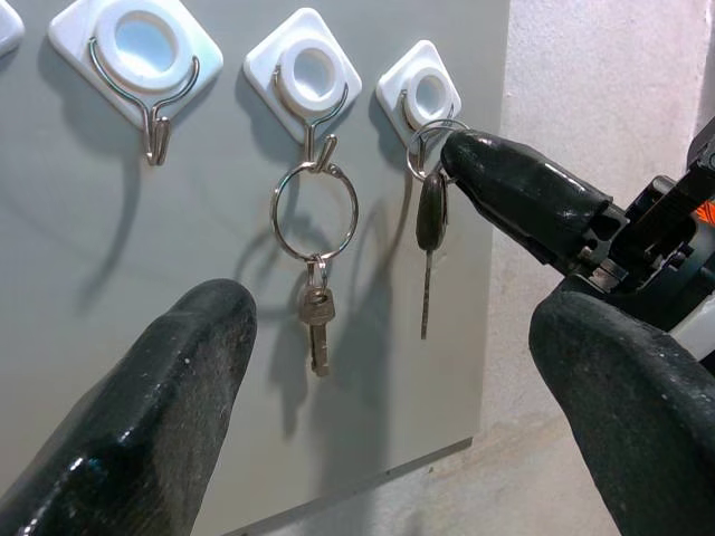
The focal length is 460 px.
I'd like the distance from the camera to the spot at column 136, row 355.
67 millimeters.

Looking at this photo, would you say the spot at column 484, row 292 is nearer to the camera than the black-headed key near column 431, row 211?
No.

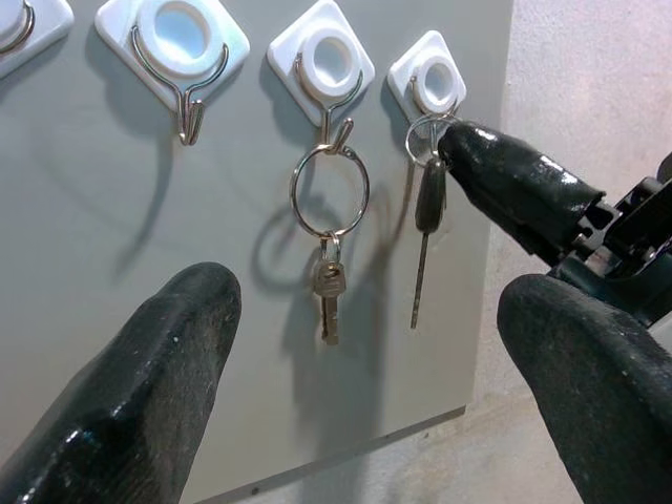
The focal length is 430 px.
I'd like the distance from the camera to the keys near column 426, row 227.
198 millimeters.

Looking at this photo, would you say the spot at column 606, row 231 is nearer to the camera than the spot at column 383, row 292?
Yes.

